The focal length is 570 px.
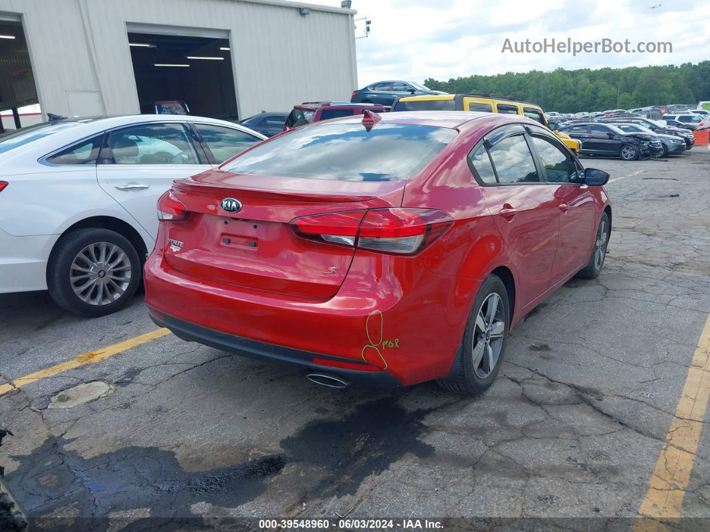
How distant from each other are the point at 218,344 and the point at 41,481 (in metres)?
0.99

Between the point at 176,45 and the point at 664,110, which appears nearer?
the point at 176,45

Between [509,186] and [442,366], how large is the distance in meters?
1.28

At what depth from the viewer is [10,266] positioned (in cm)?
411

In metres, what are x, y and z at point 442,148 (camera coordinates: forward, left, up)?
(3.16, -0.49, 0.65)

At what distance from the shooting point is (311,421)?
308 cm

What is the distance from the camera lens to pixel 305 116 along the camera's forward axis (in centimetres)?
1537

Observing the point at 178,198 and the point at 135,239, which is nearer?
the point at 178,198

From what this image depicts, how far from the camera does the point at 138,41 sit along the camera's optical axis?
24.2 meters

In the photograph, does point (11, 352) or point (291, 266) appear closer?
point (291, 266)

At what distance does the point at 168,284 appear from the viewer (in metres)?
3.13

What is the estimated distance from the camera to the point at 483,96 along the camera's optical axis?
10961 mm

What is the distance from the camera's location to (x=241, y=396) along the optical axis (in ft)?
11.0

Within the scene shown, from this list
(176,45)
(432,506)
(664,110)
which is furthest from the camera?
(664,110)

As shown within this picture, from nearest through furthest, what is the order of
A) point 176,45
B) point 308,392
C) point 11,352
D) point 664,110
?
1. point 308,392
2. point 11,352
3. point 176,45
4. point 664,110

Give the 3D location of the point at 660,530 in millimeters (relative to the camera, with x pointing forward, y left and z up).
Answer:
(2258, -1210, -1047)

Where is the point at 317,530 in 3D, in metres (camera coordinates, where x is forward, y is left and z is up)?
(2.28, 0.15, -1.06)

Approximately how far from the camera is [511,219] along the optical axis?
339cm

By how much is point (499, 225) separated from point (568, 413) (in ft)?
3.62

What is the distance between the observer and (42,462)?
2736 millimetres

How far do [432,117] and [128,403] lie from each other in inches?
101

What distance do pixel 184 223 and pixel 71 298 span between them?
1.88 metres

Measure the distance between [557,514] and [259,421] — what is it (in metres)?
1.55
